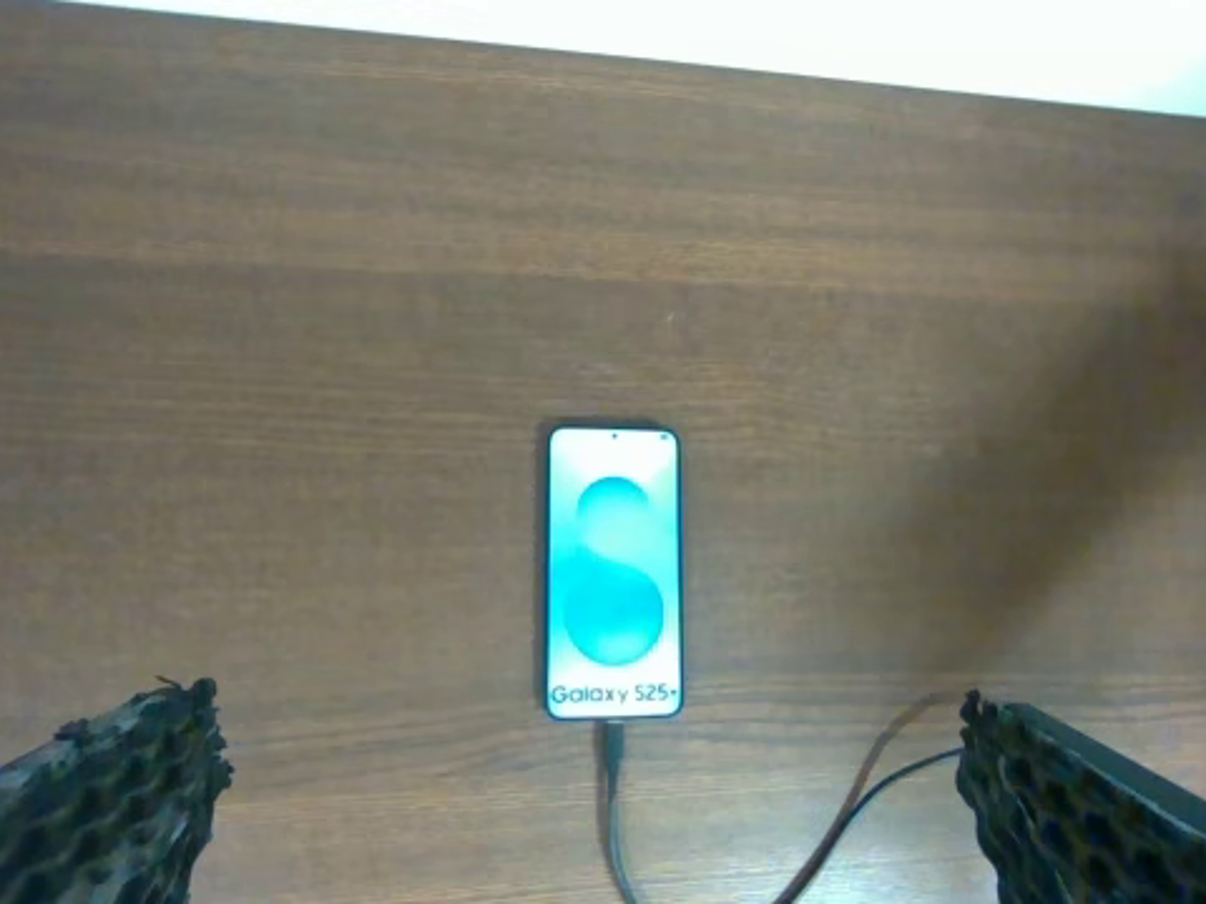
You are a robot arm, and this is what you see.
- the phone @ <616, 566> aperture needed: 0.075m
